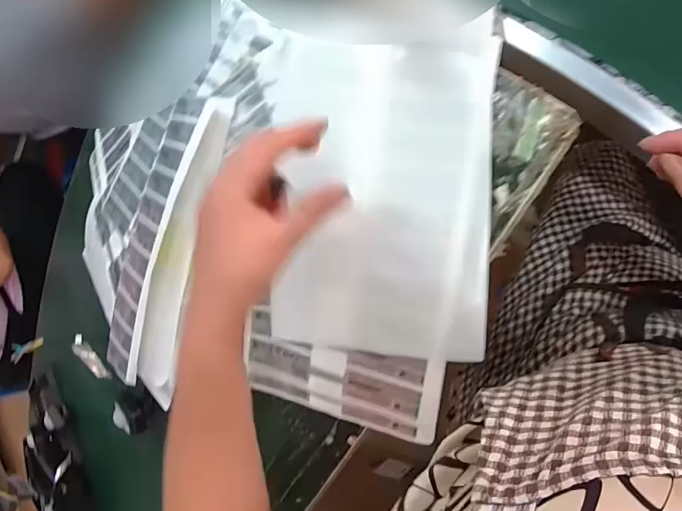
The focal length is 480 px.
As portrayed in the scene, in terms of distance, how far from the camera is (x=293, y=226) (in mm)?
274

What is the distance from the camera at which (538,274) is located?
485 millimetres

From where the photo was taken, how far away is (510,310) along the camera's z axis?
47.9 centimetres

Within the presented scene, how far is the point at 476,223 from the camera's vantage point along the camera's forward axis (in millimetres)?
328

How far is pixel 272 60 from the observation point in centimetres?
43.2

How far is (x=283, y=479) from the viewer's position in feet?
1.423

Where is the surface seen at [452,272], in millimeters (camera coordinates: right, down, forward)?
(81, 12, 336)

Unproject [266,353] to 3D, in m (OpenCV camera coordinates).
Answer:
(-0.070, 0.088, 0.427)

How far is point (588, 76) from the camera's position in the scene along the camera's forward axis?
1.046ft

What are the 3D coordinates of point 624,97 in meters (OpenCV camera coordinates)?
(0.213, -0.129, 0.305)

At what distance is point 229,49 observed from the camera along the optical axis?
474mm

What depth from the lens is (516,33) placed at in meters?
0.351
